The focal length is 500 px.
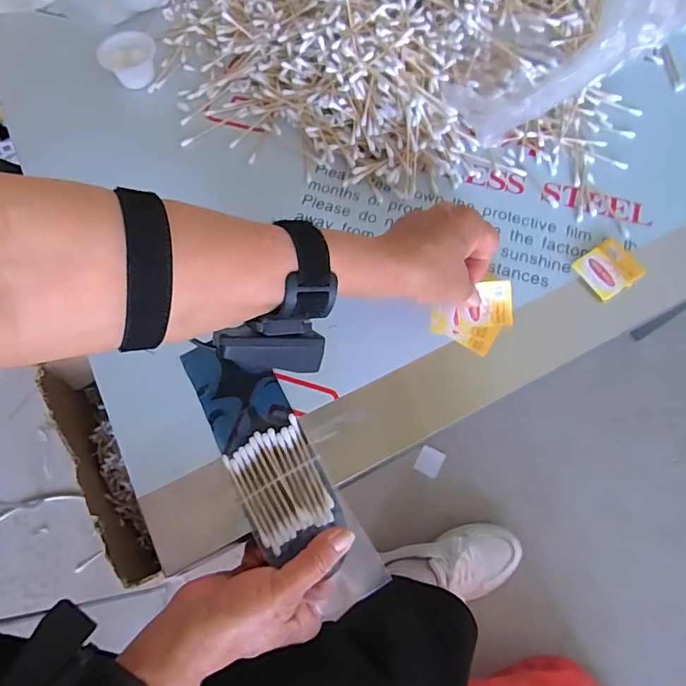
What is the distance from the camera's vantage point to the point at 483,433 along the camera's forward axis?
2.746ft

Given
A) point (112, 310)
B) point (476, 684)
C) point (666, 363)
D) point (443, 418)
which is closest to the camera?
point (112, 310)

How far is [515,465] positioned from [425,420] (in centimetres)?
52.7

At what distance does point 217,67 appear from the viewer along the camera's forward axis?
1.617 feet

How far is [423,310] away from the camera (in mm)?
400

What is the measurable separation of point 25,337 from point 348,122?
1.132 feet

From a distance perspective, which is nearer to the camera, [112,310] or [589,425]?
[112,310]

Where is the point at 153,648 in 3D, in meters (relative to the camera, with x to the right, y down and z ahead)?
(-0.107, 0.172, 0.280)

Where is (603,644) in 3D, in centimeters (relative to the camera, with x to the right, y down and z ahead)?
(38.7, 44.7, 73.7)

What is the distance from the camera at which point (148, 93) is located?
492 millimetres

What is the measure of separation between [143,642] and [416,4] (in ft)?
1.816

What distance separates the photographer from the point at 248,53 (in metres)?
0.485

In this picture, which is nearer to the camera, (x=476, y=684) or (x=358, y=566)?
(x=358, y=566)

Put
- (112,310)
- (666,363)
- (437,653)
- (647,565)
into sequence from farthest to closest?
1. (666,363)
2. (647,565)
3. (437,653)
4. (112,310)

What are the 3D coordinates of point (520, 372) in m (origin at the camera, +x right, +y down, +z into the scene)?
(0.138, 0.023, 0.386)

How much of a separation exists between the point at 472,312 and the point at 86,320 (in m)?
0.283

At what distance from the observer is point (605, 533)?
31.61 inches

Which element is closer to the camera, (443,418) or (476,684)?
(443,418)

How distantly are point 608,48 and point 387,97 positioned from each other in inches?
6.67

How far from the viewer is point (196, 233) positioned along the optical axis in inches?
9.93

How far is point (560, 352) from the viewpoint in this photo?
15.42 inches

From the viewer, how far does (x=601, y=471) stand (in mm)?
830

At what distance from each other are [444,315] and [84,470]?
556mm
